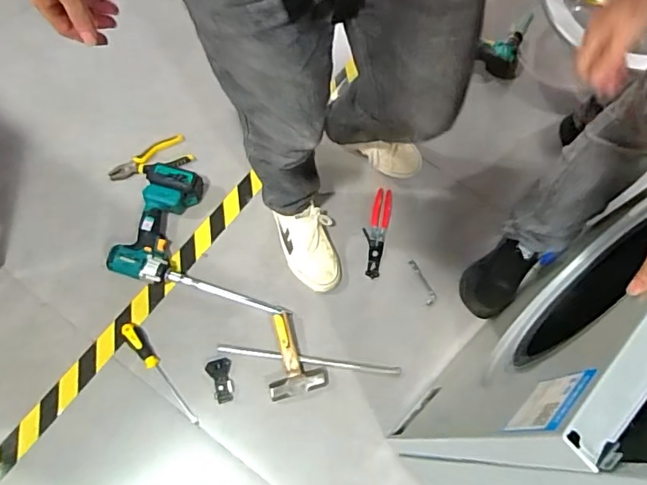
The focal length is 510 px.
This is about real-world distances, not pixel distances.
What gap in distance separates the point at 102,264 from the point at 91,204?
192mm

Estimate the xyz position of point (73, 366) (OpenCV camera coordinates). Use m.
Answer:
(-0.500, 0.247, 1.014)

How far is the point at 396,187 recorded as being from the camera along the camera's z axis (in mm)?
1196

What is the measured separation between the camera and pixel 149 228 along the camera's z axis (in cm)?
107.1

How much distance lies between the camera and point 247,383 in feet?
3.32

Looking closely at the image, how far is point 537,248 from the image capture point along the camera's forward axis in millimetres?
1016

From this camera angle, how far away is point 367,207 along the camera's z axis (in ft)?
3.82

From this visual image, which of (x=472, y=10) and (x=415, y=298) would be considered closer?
(x=472, y=10)

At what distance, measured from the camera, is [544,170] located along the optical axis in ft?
4.22

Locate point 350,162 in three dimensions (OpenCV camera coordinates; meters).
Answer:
(0.064, -0.188, 1.196)

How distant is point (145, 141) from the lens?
51.11 inches

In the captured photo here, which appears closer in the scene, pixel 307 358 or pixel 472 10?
pixel 472 10

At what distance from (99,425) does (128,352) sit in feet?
0.47

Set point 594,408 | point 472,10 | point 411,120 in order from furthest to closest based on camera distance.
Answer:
point 411,120 → point 472,10 → point 594,408

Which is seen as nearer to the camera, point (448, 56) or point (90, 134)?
point (448, 56)

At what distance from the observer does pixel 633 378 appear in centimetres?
38.4

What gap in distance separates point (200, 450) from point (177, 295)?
0.32 m

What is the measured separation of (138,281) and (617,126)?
93.2cm

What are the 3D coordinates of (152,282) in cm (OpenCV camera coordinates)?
(-36.2, 8.5, 107.4)

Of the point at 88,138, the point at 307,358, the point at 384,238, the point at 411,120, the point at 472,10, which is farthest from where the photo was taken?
the point at 88,138

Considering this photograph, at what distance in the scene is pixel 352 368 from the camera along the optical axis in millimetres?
1035

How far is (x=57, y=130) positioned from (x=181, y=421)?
792 mm

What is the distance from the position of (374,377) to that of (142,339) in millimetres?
479
